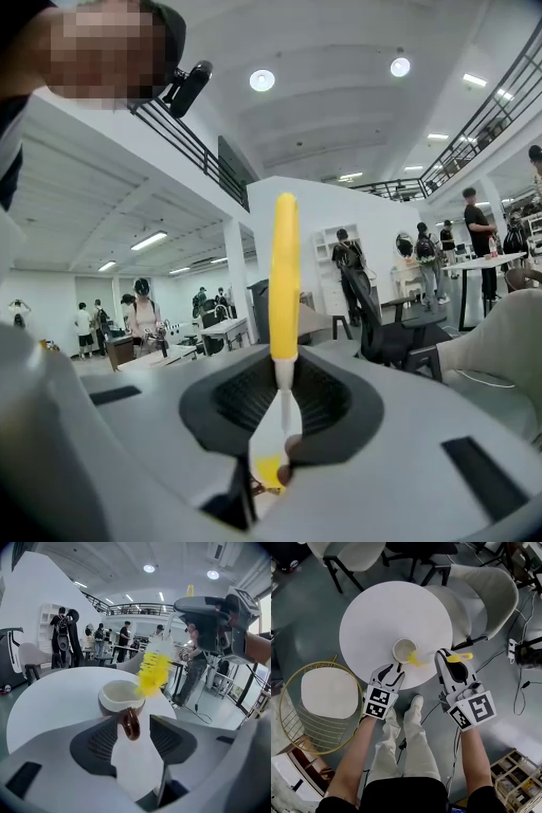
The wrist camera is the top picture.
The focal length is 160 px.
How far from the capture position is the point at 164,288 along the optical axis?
19.367 feet

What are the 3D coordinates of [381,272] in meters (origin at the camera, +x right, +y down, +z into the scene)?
(2.206, 0.041, 2.763)

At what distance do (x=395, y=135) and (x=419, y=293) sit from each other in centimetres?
546.0

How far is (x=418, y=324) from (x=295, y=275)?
3.028ft

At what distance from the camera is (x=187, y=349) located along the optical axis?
1548 millimetres

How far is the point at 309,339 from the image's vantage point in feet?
7.409

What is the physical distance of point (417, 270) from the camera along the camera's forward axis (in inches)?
91.33

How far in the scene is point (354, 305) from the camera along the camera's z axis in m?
2.376

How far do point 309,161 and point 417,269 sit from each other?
5.399 m

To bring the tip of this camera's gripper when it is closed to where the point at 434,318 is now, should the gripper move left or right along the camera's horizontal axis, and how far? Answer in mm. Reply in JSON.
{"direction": "right", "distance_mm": 815}

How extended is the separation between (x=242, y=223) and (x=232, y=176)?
1356mm

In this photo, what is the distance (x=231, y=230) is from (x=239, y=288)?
3.790 ft

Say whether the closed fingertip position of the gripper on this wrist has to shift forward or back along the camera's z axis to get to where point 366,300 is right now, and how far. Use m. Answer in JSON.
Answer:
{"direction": "forward", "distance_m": 0.736}

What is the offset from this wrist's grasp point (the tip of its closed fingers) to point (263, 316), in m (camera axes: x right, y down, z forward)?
(-0.130, 0.633, 2.234)

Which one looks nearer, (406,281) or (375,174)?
(406,281)

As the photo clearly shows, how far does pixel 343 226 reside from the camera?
2999mm

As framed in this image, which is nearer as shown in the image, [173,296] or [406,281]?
[406,281]

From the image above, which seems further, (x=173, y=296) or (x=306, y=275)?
(x=173, y=296)

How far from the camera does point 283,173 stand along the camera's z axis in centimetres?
600.3

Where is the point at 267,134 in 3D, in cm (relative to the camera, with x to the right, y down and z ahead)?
(-21.9, -423.1, 405.4)

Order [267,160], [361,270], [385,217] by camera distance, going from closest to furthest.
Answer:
[361,270] < [385,217] < [267,160]

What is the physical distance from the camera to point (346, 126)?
12.232 ft

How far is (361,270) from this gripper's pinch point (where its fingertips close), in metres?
2.463

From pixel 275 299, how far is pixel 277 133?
5851 mm

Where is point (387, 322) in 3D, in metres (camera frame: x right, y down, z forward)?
(1.829, 0.834, 2.084)

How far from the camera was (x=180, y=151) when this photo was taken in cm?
189.6

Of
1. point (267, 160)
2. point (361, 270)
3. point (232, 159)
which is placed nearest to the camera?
point (361, 270)
